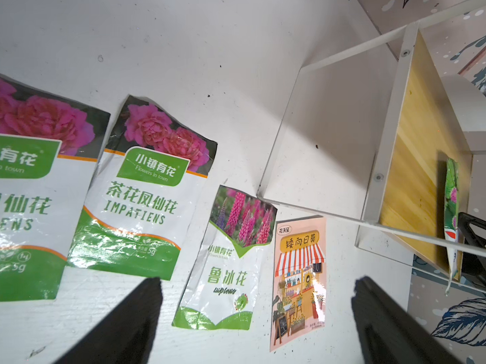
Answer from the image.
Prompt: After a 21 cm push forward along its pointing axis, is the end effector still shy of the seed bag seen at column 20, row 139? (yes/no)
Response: no

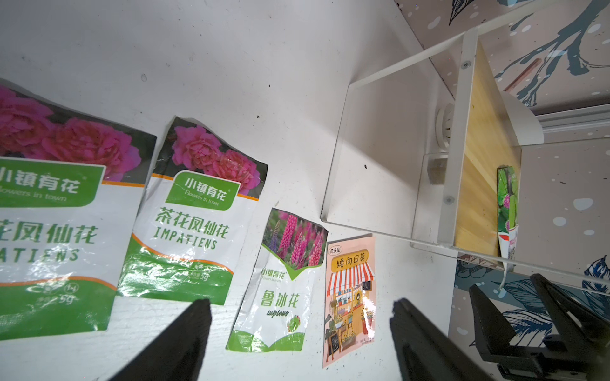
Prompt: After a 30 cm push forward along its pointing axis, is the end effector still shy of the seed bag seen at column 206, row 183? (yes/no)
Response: no

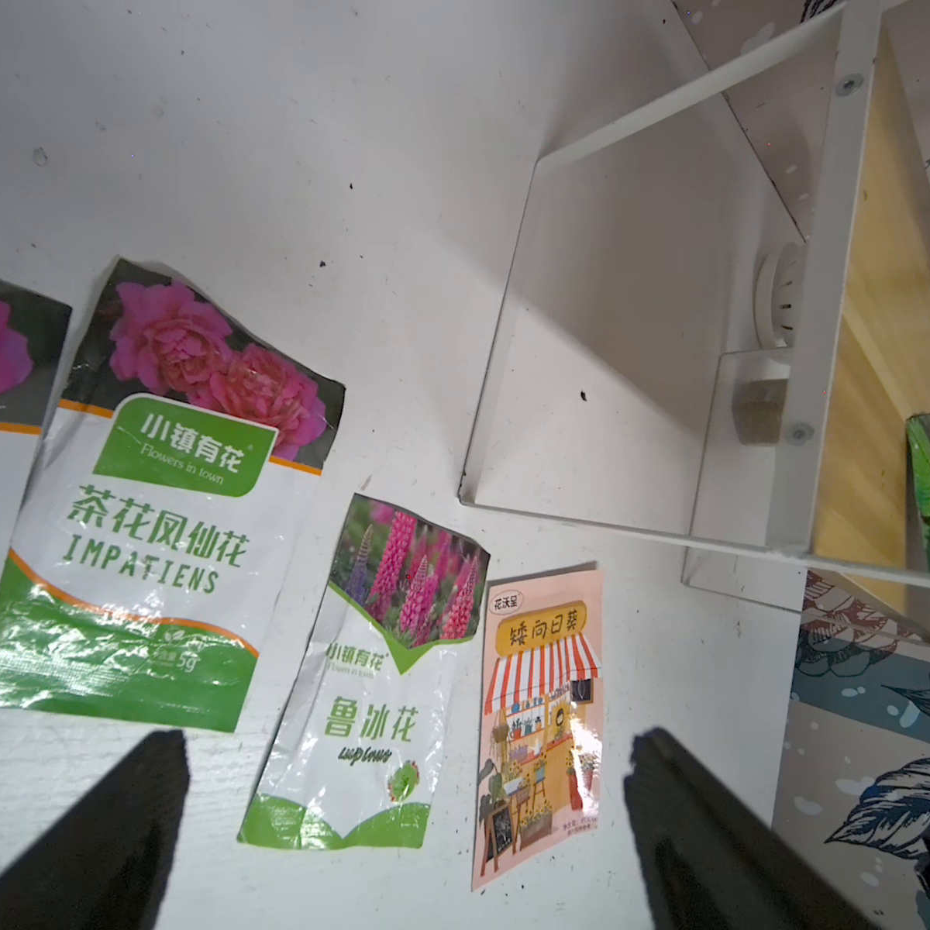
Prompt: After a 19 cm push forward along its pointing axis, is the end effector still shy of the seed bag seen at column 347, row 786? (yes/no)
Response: no

